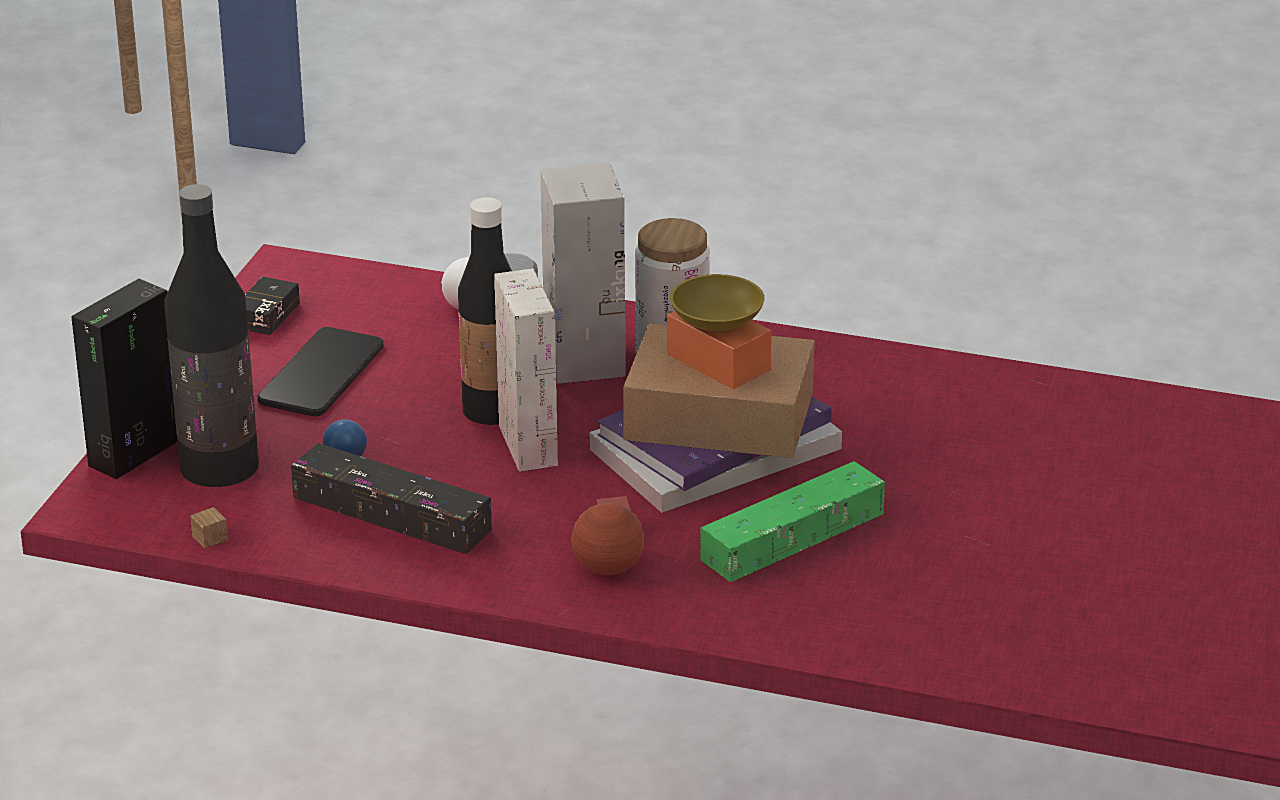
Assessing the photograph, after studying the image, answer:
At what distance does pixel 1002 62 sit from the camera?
5.32 meters

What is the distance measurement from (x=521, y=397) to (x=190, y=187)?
1.219 feet

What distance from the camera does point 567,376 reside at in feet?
10.63

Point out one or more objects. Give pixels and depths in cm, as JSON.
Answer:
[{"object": "phone", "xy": [320, 371], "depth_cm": 325.0}]

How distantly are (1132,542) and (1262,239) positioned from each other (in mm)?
1902

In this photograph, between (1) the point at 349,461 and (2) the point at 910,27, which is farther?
(2) the point at 910,27

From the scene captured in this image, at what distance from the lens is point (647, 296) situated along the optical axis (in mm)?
3220

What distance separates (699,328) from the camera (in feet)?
10.01

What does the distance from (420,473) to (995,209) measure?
196.9cm

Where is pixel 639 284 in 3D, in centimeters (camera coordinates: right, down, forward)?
(-0.1, -11.6, 322.5)

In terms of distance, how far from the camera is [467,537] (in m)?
2.98

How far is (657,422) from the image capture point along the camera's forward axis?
3.06 meters

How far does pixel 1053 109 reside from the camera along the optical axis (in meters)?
5.17

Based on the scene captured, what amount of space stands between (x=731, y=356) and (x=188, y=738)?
1.08 metres

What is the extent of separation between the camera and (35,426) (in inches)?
172.25

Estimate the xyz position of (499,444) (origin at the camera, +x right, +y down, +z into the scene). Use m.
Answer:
(-0.138, 0.044, 3.148)

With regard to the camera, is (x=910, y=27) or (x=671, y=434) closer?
(x=671, y=434)

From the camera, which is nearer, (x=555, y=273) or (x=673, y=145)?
(x=555, y=273)
